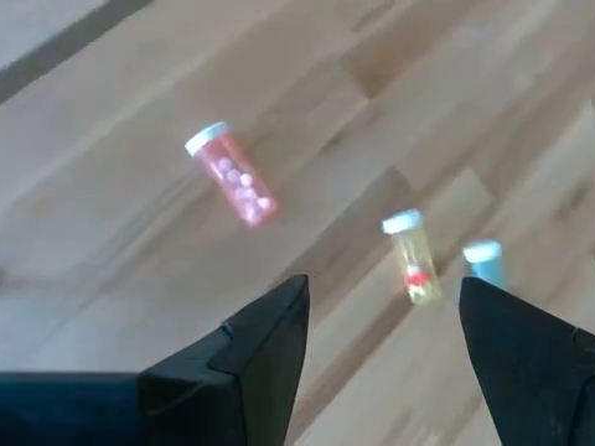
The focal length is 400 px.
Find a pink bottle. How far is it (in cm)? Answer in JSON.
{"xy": [211, 146], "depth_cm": 25.7}
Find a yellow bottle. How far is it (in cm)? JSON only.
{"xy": [404, 223], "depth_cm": 29.1}
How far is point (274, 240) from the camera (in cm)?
27.0
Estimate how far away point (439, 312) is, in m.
0.307
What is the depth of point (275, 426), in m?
0.074
